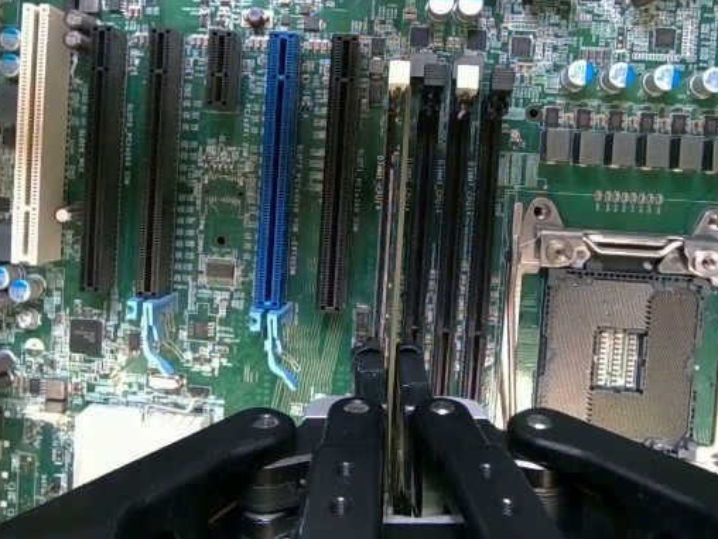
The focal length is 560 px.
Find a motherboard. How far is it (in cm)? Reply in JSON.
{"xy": [215, 229], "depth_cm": 19.3}
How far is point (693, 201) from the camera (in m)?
0.180
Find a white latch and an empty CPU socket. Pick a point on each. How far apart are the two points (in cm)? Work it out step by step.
White latch: at (396, 74), depth ≈ 16.8 cm
Empty CPU socket: at (625, 344), depth ≈ 18.2 cm
Gap in the image plane ≈ 11.5 cm
Depth gap = 18.2 - 16.8 = 1.4 cm
Total distance = √(gap in the image plane² + depth gap²) = √(11.5² + 1.4²) = 11.6 cm
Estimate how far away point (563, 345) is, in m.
0.183
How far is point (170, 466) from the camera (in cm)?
8.6
